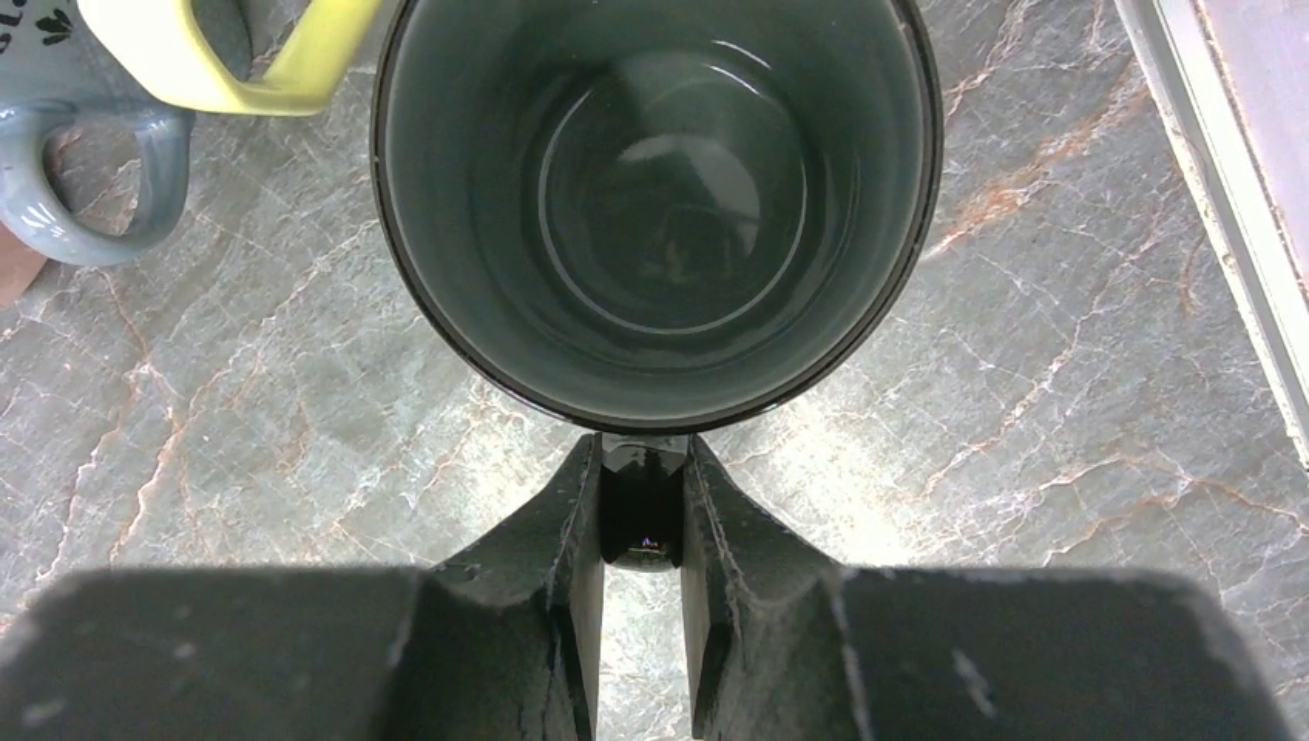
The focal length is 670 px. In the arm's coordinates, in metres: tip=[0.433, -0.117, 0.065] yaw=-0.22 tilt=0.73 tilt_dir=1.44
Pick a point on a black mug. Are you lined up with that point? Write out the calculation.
Black mug: pixel (656, 161)
Where the gripper would land if lowered vertically: (644, 447)
Offset right in the image ≈ 0.003 m
Offset up in the image ≈ 0.062 m
Image right, in the arm's axes = (cos(yaw), sin(yaw)) = (cos(-0.22), sin(-0.22)) = (0.976, -0.218)
Image up, in the arm's axes = (-sin(yaw), cos(yaw)) = (0.218, 0.976)
Move = offset right · image right + offset up · image up = 0.003 · (0.976, -0.218) + 0.062 · (0.218, 0.976) = (0.016, 0.060) m
Goal = tip + move = (0.433, -0.117) + (0.016, 0.060) = (0.449, -0.057) m
Length of the move = √(0.016² + 0.060²) = 0.062 m
Lined up (within 0.02 m)? 0.062 ≥ 0.02, so no
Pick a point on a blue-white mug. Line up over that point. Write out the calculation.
Blue-white mug: pixel (65, 84)
Where the gripper would land if lowered vertically: (644, 447)
Offset right in the image ≈ -0.119 m
Offset up in the image ≈ 0.078 m
Image right, in the arm's axes = (cos(yaw), sin(yaw)) = (cos(-0.22), sin(-0.22)) = (0.976, -0.218)
Image up, in the arm's axes = (-sin(yaw), cos(yaw)) = (0.218, 0.976)
Move = offset right · image right + offset up · image up = -0.119 · (0.976, -0.218) + 0.078 · (0.218, 0.976) = (-0.099, 0.102) m
Goal = tip + move = (0.433, -0.117) + (-0.099, 0.102) = (0.334, -0.015) m
Length of the move = √((-0.099)² + 0.102²) = 0.142 m
Lined up already (within 0.02 m)? 0.142 ≥ 0.02, so no
